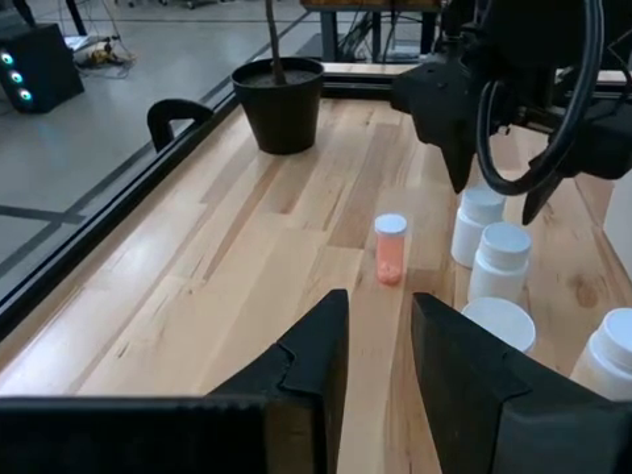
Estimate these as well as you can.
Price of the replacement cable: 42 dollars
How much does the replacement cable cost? 42 dollars
In this image, which is closer: the surface at x=146, y=131 or the orange-tinged bottle at x=390, y=248? The orange-tinged bottle at x=390, y=248.
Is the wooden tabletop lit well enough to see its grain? Yes, the tabletop is bright enough that its wood grain shows clearly.
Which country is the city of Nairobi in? Nairobi is in Kenya.
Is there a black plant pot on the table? Yes, there is.
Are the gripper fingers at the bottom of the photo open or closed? Open, with a gap between them.
